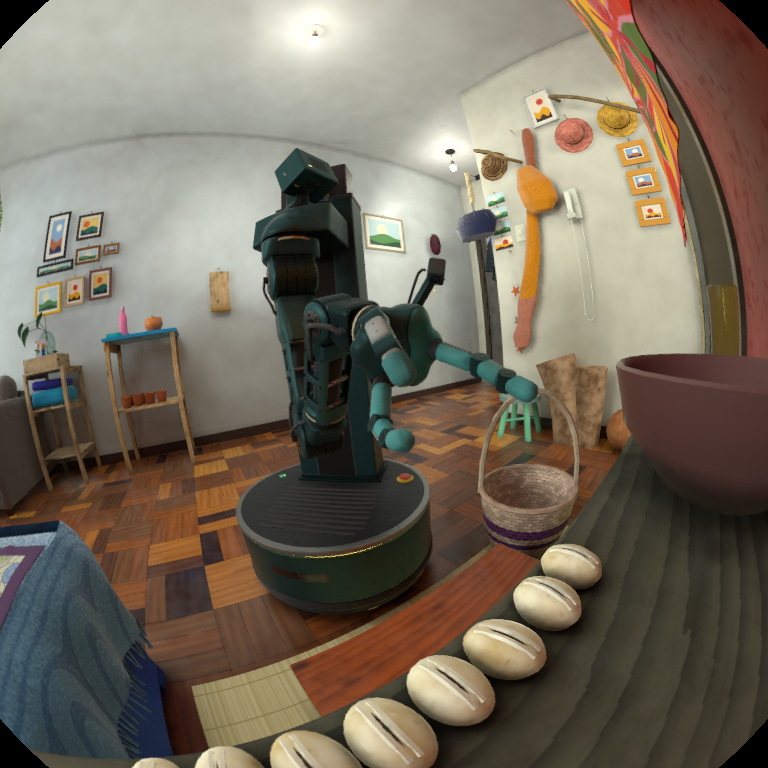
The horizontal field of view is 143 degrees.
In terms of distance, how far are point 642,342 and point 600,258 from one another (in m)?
0.516

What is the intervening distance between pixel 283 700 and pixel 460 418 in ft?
6.987

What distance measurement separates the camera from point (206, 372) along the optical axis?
2.061 meters

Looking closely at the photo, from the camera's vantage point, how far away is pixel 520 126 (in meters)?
1.425

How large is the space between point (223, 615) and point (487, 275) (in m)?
3.962

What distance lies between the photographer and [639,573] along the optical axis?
105mm

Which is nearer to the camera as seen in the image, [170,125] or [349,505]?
[349,505]

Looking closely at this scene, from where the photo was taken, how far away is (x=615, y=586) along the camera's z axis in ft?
0.343

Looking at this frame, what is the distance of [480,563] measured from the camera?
0.561 meters

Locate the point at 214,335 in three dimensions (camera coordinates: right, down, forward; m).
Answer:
(-1.291, -0.369, 2.077)

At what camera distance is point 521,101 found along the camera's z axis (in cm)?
133.3

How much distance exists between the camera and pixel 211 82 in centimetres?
116.7

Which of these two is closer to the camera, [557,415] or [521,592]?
[521,592]

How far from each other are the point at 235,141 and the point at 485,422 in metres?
3.198

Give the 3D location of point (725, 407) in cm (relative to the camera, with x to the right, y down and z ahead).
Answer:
(18.5, 1.3, 9.1)

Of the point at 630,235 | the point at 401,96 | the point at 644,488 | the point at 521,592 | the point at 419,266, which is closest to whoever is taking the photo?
the point at 521,592

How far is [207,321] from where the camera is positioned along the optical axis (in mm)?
2034

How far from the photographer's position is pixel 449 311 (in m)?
3.487

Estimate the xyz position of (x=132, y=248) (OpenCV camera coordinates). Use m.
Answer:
(-1.892, -1.019, 1.603)

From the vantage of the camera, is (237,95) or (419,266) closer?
(237,95)

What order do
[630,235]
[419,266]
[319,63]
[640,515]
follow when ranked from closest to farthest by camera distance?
[640,515] < [630,235] < [319,63] < [419,266]

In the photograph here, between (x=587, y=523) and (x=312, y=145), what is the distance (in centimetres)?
337.8

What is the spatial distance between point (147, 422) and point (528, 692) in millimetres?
2514
